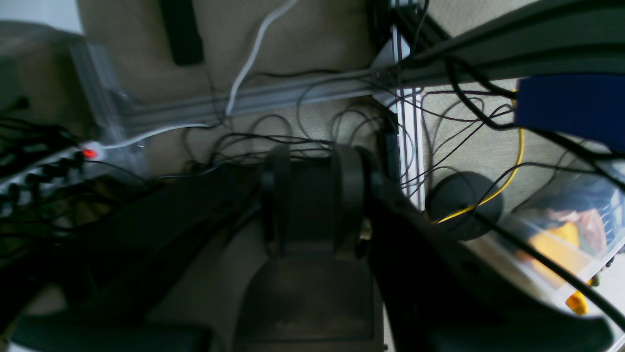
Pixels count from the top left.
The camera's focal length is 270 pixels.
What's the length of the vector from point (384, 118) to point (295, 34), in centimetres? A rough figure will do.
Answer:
Roughly 18 centimetres.
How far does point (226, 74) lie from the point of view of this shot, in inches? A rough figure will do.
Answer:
Roughly 16 inches.
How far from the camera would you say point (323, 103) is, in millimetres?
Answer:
Roughly 403 millimetres.
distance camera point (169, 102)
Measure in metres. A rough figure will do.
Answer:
Roughly 0.41 metres.
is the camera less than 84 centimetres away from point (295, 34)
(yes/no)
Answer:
Yes.
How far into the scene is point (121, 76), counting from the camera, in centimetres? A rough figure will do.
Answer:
Roughly 40 centimetres.
